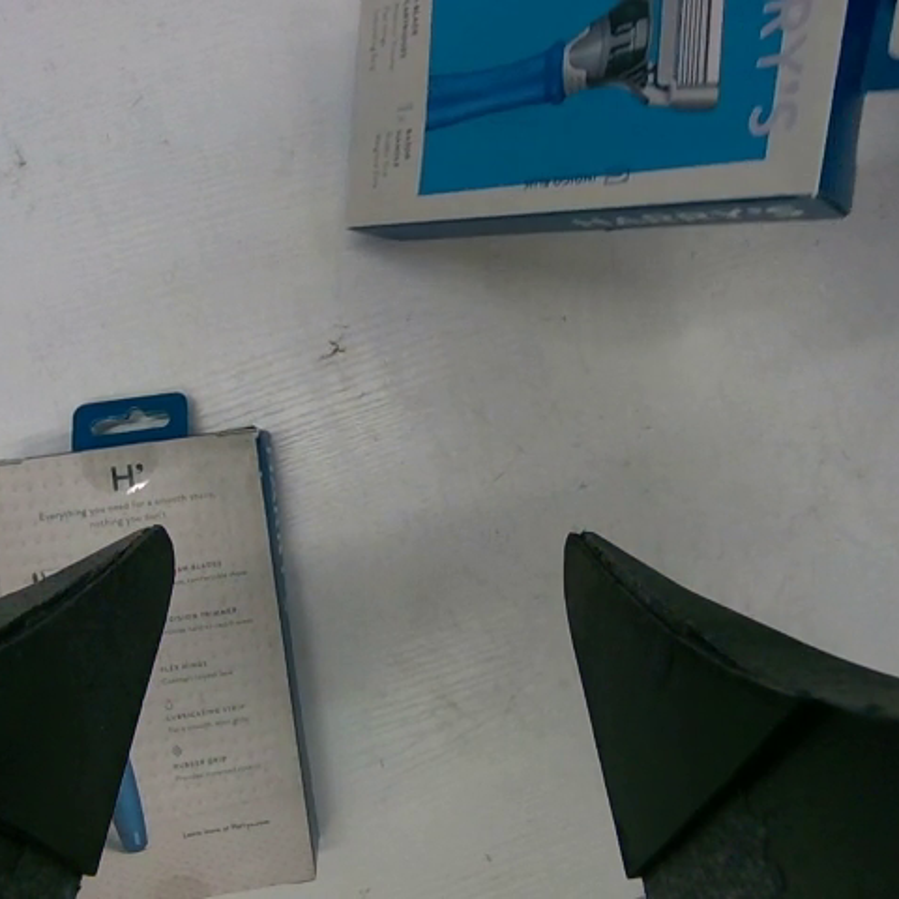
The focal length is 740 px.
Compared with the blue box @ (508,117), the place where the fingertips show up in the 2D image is lower.
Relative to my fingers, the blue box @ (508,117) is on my right.
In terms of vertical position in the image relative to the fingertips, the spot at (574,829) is further down.
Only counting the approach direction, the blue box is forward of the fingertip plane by 7.0 inches.
